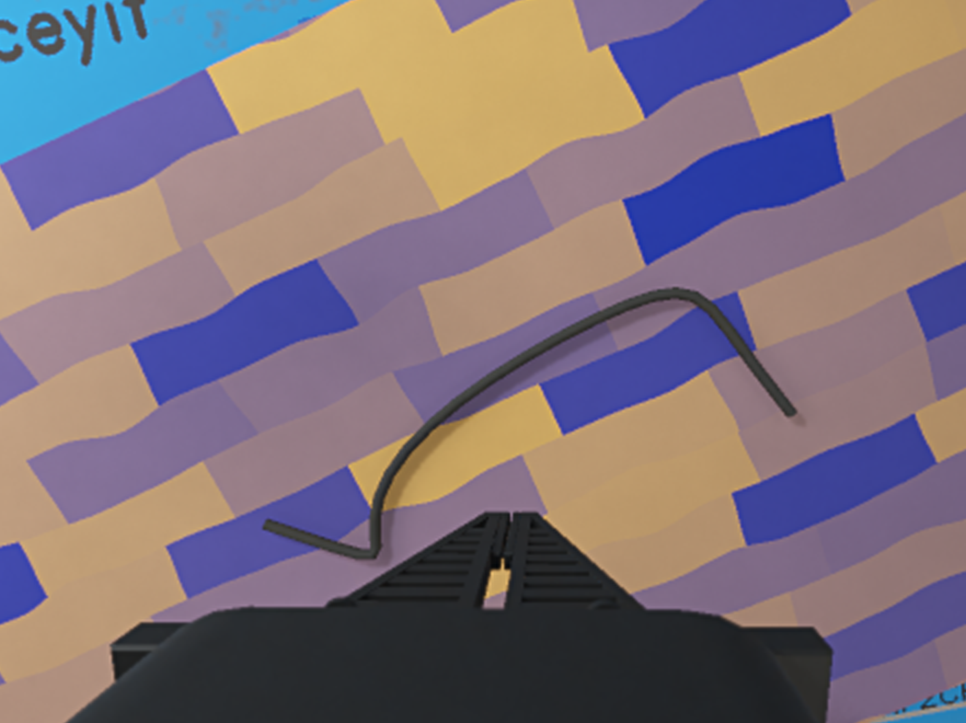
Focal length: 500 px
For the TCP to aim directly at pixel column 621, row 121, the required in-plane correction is 3.7 centimetres right and 12.6 centimetres up.
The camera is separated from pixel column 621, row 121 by 19.5 centimetres.
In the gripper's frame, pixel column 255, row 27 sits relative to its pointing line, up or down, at 15.8 centimetres up.
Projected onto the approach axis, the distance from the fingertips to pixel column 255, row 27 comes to 8.4 centimetres.
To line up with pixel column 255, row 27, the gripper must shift left.
